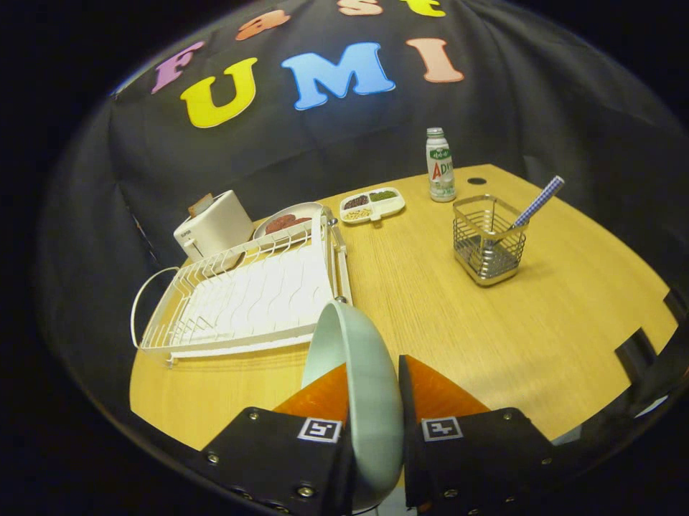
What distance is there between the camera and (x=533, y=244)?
0.291 m

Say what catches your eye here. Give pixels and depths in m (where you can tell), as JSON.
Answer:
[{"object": "small bottle", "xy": [440, 166], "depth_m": 0.435}, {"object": "pale green plate", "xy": [360, 358]}, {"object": "white dish rack", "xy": [247, 301], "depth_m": 0.402}, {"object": "blue checked handle", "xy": [538, 201]}, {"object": "divided snack tray", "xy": [372, 205], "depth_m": 0.541}, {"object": "white toaster", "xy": [214, 223], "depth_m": 0.479}]

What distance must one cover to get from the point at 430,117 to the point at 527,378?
2.993 feet

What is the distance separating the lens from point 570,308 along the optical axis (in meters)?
0.179

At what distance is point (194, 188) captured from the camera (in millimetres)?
745

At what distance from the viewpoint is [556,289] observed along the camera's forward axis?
20.9 centimetres

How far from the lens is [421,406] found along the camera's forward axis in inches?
2.98

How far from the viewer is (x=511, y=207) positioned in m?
0.237

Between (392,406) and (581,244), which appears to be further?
(581,244)

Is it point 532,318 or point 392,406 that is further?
point 532,318

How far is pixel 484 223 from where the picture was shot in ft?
0.952

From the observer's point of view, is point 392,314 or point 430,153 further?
point 430,153

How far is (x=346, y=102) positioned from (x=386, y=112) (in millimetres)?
149

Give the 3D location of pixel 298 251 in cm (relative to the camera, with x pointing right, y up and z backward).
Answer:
(-9.6, 1.5, -48.8)

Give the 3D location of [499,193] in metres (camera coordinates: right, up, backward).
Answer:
(0.370, 0.191, -0.466)

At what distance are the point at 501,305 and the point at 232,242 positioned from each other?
566 mm

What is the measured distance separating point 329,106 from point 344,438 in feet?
2.935

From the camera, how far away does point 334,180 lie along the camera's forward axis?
2.634 feet
